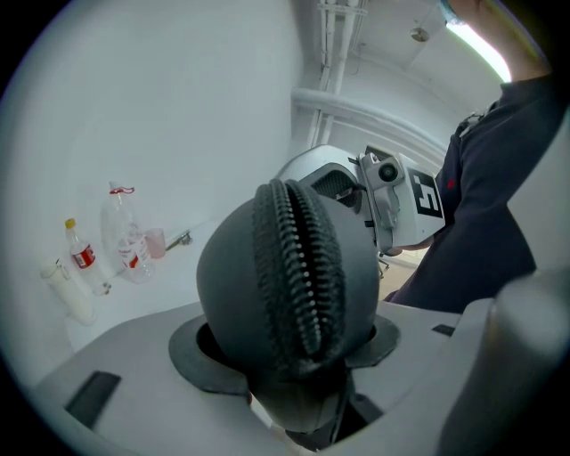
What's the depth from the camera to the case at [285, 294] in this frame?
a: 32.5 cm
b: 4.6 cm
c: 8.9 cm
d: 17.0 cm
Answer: b
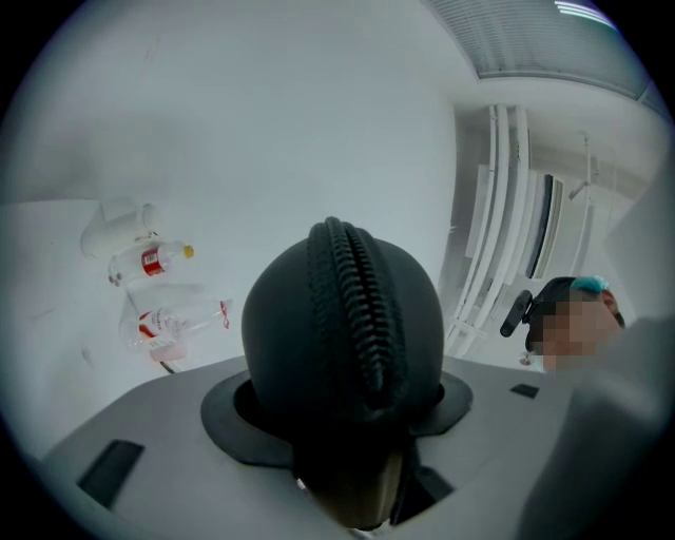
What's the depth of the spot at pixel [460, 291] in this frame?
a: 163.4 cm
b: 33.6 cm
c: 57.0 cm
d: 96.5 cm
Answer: a
